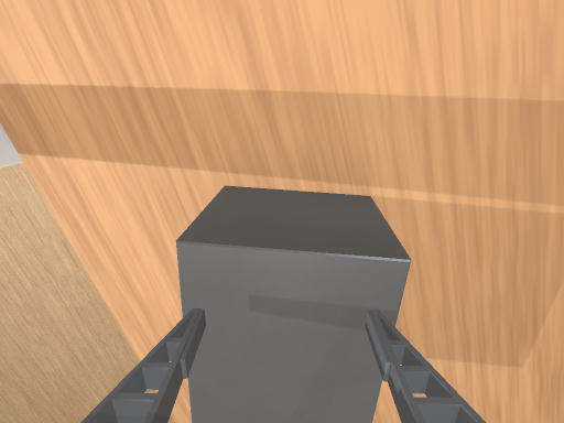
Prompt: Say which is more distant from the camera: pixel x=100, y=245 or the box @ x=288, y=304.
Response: pixel x=100, y=245

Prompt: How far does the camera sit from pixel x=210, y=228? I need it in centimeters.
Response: 14.6 centimeters

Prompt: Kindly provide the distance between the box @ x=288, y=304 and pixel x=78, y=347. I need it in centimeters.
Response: 136.6 centimeters

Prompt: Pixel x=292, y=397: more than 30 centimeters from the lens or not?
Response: no

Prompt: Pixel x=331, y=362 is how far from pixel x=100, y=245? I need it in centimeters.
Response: 19.6 centimeters

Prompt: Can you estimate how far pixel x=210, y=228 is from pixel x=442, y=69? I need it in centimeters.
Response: 16.1 centimeters

